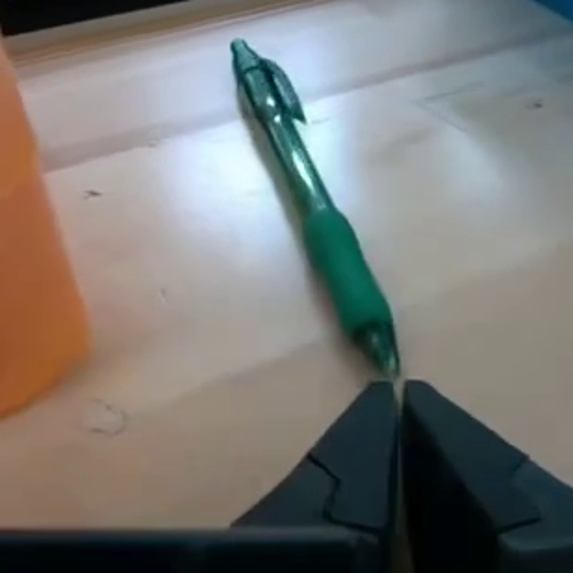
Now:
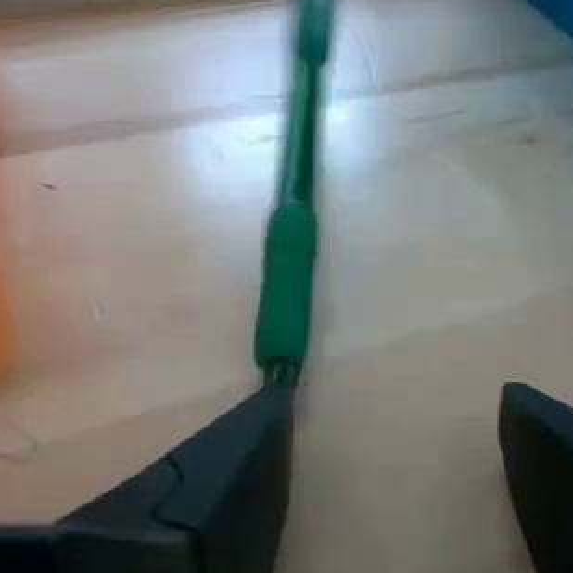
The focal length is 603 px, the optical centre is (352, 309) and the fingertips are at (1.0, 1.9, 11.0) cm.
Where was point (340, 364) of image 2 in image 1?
[401, 318]
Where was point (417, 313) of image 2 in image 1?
[459, 267]
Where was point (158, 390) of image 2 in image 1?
[225, 359]
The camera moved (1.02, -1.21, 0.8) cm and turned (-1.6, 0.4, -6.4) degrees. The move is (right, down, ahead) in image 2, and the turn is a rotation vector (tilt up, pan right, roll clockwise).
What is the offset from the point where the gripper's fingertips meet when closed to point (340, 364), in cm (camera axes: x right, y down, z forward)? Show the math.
Match in image 1: (401, 318)
Lens distortion: small
Corrected for the turn = (401, 318) rotated by (1.6, -0.4, 6.4) degrees = (396, 306)
Parallax in y = 306 − 364 = -58 px
Pixels from centre = 306 − 309 = -3 px
Depth = (focal length × move down − pixels from centre × move ahead) / parallax = (603 × (-1.21) − (-3) × 0.8) / (-58) = (-729.63 − (-2.4)) / (-58) = -727.23 / (-58) = 12.5 cm
Right of the camera = (x − centre x) × depth / focal length = (340 − 352) × 12.5 / 603 = -0.2 cm
Down from the camera = (y − centre y) × depth / focal length = (364 − 309) × 12.5 / 603 = 1.1 cm
Offset = (right, down, depth) − fingertips = (-0.2, 1.1, 12.5) − (1.0, 1.9, 11.0) = (-1.2, -0.8, 1.5) cm
If I closed now, would that point be between the fingertips? no
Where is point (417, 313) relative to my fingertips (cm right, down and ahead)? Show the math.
Match in image 1: (459, 267)
Lens distortion: small
Corrected for the turn = (459, 267) rotated by (1.6, -0.4, 6.4) degrees = (460, 262)
Parallax in y = 262 − 313 = -51 px
Pixels from centre = 262 − 309 = -47 px
Depth = (focal length × move down − pixels from centre × move ahead) / parallax = (603 × (-1.21) − (-47) × 0.8) / (-51) = (-729.63 − (-37.6)) / (-51) = -692.03 / (-51) = 13.6 cm
Right of the camera = (x − centre x) × depth / focal length = (417 − 352) × 13.6 / 603 = 1.5 cm
Down from the camera = (y − centre y) × depth / focal length = (313 − 309) × 13.6 / 603 = 0.1 cm
Offset = (right, down, depth) − fingertips = (1.5, 0.1, 13.6) − (1.0, 1.9, 11.0) = (0.5, -1.8, 2.6) cm
If I closed now, would that point be between the fingertips? no
